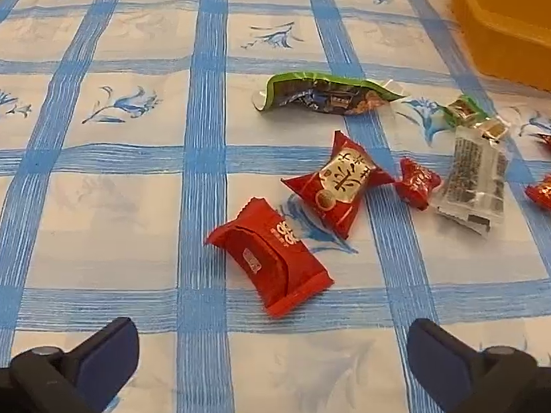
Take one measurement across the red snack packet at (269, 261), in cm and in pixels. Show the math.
Real size: about 5.9 cm
Endpoints: (235, 218), (302, 301)
Size in pixels = sqrt((302 - 235)^2 + (301 - 218)^2) = 107 px
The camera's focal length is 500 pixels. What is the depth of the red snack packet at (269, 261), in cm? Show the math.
Distance = focal length * real size / size in pixels = 500 * 5.9 / 107 = 27.6 cm
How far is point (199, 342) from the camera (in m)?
0.247
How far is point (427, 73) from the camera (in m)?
0.434
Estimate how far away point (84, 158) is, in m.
0.322
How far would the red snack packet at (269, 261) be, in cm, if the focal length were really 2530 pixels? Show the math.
Distance = focal length * real size / size in pixels = 2530 * 5.9 / 107 = 139.5 cm
